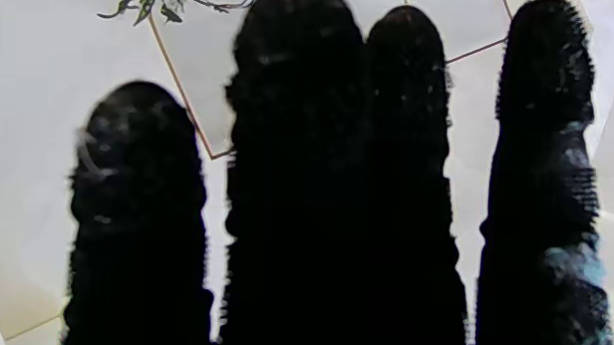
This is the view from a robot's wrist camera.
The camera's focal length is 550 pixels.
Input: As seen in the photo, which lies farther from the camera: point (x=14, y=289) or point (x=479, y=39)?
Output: Point (x=479, y=39).
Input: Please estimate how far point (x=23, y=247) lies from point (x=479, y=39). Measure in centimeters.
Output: Around 44.8 cm.
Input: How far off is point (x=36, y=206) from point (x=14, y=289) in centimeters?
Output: Around 5.7 cm.
